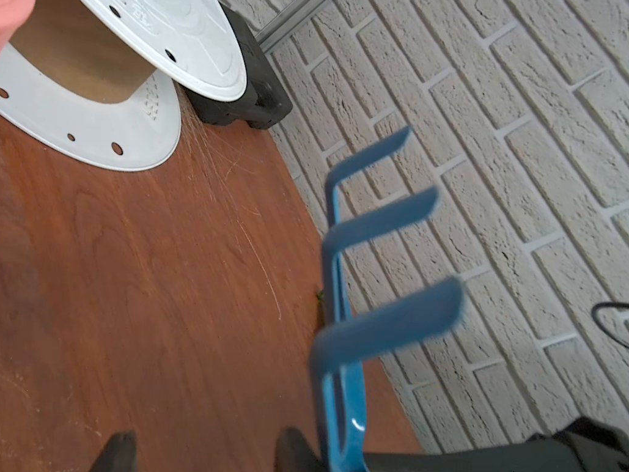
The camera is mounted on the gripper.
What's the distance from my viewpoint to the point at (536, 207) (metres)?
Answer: about 0.657m
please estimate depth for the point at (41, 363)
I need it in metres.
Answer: about 0.193m
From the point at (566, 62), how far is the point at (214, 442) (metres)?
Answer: about 0.637m
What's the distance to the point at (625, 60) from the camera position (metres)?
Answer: about 0.624m
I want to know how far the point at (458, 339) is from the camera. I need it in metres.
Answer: about 0.694m
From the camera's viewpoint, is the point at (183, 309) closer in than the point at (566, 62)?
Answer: yes
